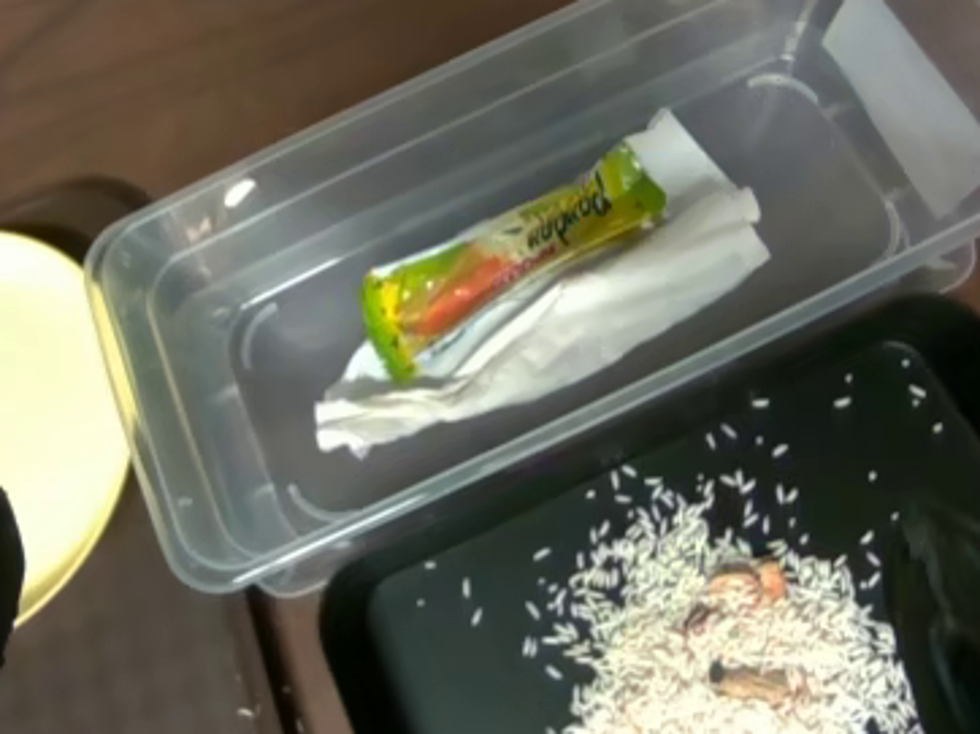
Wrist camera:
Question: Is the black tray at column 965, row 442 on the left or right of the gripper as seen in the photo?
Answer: right

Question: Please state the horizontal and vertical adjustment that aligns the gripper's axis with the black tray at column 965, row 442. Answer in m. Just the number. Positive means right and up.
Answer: [0.204, -0.141]

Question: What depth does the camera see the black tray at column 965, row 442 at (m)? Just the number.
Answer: 0.342

